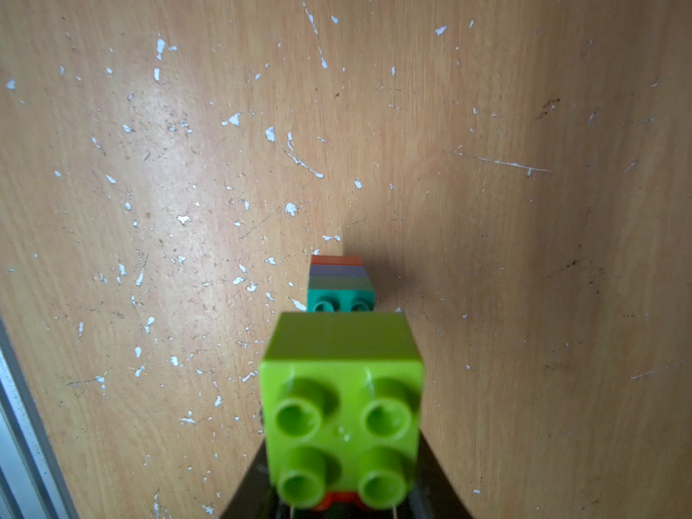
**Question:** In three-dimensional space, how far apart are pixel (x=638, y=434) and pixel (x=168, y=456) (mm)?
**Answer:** 457 mm

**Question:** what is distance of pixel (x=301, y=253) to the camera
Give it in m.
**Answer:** 0.225 m

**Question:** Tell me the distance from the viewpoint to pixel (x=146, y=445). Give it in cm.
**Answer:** 25.7 cm

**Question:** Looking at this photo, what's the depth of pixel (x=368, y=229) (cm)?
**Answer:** 22.5 cm

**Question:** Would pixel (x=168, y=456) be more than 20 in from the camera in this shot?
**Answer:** nope

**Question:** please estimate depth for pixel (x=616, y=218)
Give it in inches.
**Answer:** 9.5 in

